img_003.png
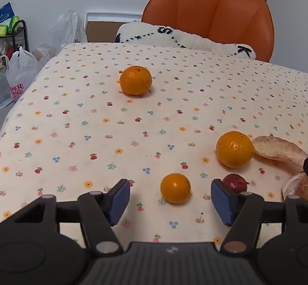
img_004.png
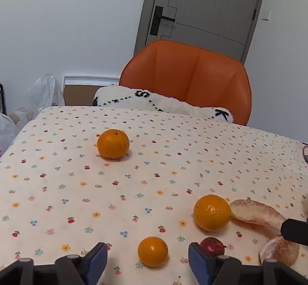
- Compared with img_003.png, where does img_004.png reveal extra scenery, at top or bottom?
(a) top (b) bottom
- a
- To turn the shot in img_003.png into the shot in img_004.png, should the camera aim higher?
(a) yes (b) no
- a
